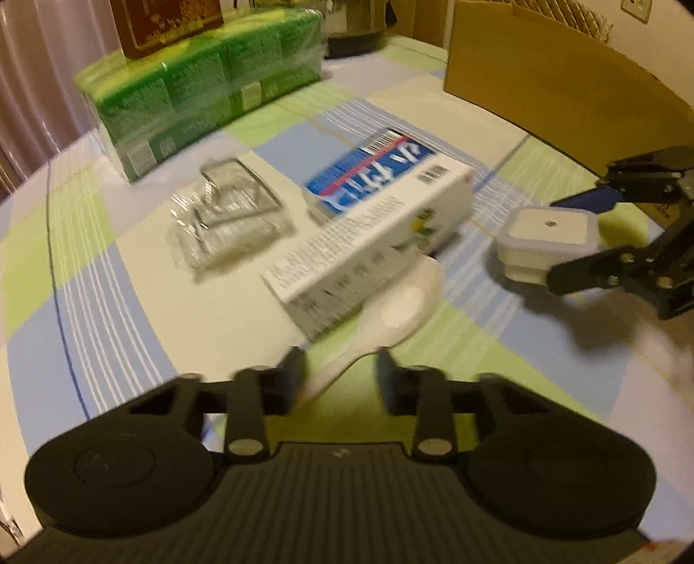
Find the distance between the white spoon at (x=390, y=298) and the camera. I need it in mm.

177

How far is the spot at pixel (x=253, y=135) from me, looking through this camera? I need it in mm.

281

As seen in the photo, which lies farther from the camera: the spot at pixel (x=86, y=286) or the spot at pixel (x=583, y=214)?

spot at pixel (x=86, y=286)

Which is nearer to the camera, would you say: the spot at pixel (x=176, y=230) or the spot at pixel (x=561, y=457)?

spot at pixel (x=561, y=457)

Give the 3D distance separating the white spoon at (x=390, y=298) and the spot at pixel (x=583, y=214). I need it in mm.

130

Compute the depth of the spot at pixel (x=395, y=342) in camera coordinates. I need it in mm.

170

